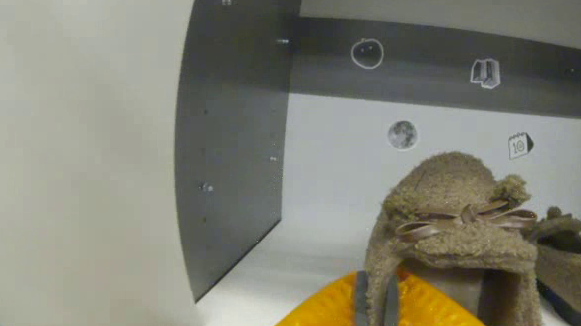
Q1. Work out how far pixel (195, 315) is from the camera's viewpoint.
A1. 25.2 centimeters.

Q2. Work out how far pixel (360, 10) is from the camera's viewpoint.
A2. 37.4 centimeters.

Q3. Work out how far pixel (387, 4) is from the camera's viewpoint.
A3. 36.0 centimeters.

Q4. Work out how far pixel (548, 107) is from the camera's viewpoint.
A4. 33.2 centimeters.

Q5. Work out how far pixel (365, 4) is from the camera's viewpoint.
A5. 36.9 centimeters.

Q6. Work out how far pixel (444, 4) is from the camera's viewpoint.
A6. 33.5 centimeters.

